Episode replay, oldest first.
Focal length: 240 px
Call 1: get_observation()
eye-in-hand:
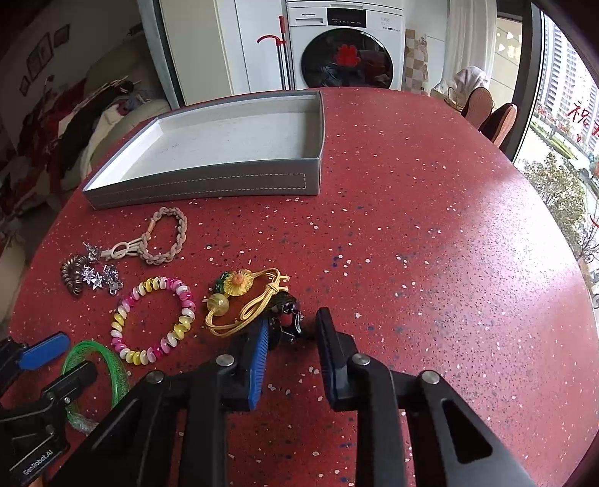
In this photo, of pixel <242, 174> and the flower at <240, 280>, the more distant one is pixel <242, 174>.
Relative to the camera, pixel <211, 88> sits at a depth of 0.86 meters.
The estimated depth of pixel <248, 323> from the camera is 0.10 meters.
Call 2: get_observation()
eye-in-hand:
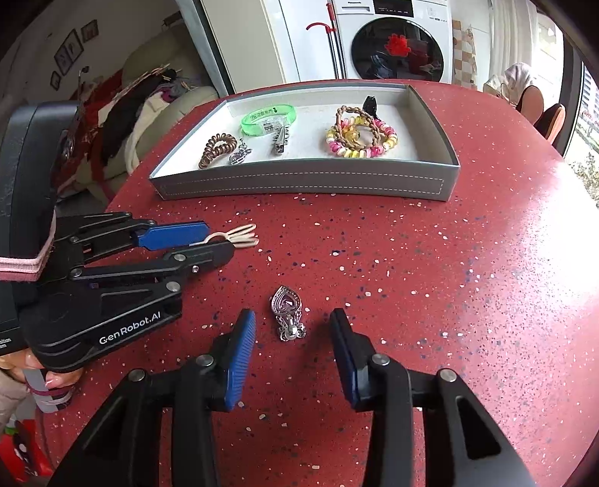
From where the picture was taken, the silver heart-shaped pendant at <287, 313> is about 0.13 meters away.
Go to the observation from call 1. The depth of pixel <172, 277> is 0.15 meters.
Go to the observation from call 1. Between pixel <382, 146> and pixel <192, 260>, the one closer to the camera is pixel <192, 260>.
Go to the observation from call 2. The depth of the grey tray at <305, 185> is 0.18 meters.
